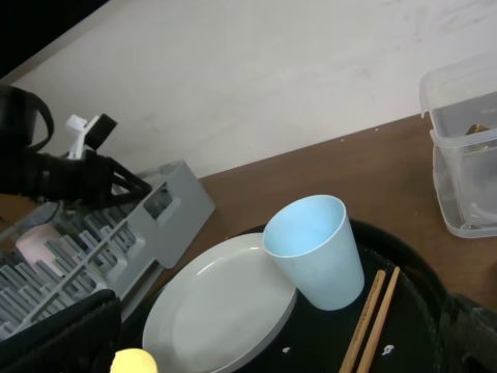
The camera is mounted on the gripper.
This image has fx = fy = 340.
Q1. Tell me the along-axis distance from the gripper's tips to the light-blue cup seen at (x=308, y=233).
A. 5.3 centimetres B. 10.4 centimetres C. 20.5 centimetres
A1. C

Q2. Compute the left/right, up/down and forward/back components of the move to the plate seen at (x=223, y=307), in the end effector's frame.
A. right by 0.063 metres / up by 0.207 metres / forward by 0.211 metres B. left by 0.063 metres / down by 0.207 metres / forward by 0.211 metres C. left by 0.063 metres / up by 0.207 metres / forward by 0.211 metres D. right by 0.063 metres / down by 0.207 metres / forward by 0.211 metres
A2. B

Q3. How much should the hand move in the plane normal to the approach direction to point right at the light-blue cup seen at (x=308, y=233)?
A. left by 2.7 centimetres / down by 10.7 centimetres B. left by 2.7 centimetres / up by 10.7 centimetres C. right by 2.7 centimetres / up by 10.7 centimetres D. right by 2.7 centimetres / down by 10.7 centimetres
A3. D

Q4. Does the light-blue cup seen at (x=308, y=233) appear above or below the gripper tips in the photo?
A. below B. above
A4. B

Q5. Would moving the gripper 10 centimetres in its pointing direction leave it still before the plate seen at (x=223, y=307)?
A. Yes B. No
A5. A

